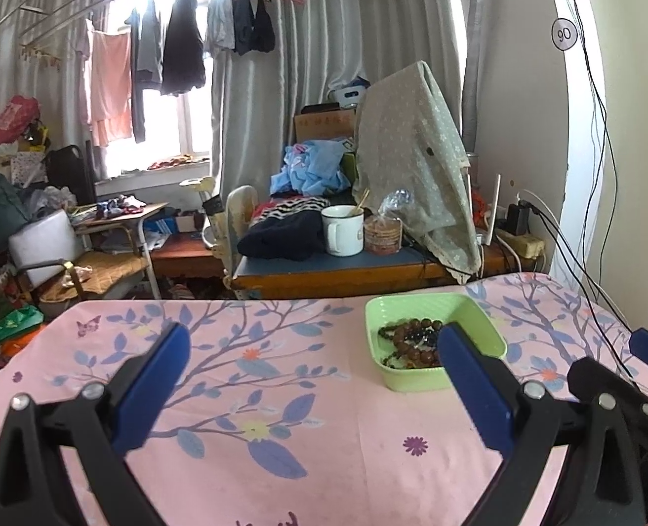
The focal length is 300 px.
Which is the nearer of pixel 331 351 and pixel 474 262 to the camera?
pixel 331 351

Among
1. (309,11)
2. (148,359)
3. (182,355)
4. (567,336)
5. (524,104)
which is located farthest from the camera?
(309,11)

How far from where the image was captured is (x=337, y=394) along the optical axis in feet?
1.144

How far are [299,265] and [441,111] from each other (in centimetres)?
41.4

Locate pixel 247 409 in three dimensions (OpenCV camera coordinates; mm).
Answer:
(-90, 177, 327)

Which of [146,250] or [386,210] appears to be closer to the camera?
[386,210]

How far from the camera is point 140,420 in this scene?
0.223ft

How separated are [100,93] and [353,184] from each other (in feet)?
4.922

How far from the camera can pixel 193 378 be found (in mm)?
367

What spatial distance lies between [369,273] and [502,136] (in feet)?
1.788

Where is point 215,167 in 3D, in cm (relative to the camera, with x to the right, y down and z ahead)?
(-62.9, -55.1, 162.7)

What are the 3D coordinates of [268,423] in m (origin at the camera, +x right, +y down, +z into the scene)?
(-0.061, 0.184, 0.309)

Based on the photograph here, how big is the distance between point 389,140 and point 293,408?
0.625 m

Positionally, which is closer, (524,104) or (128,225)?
(524,104)

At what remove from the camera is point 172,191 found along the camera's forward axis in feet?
6.106

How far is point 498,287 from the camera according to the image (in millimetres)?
538

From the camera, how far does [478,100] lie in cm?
74.6

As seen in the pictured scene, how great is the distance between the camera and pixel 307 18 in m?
1.340

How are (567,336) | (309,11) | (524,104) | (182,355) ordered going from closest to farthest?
1. (182,355)
2. (567,336)
3. (524,104)
4. (309,11)

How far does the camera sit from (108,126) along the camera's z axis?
4.243 feet

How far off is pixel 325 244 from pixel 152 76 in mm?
1313

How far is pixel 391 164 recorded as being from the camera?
68.7cm

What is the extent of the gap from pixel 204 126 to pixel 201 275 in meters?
0.993
